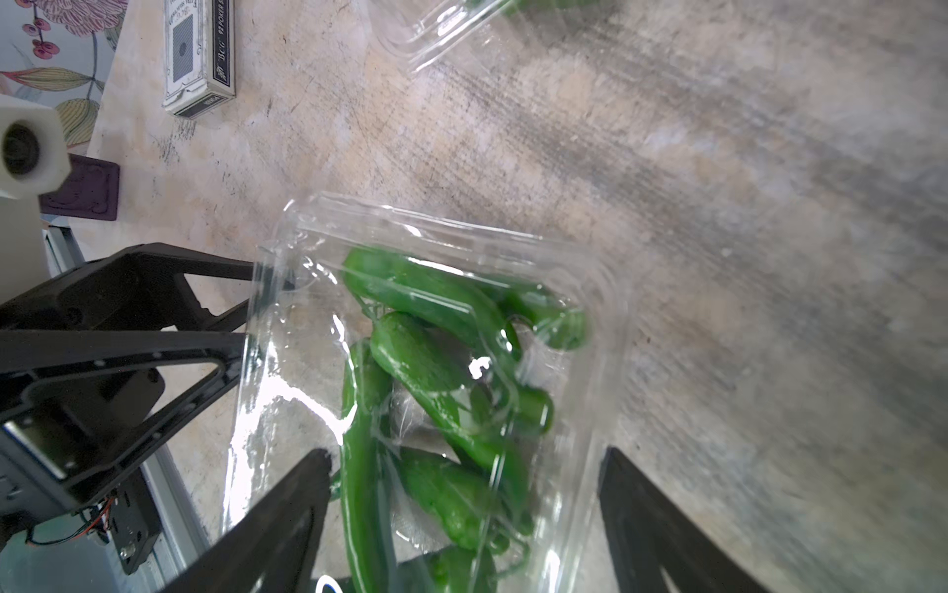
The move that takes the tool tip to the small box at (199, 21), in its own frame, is 7.3 inches left, 5.4 inches up and 8.6 inches forward.
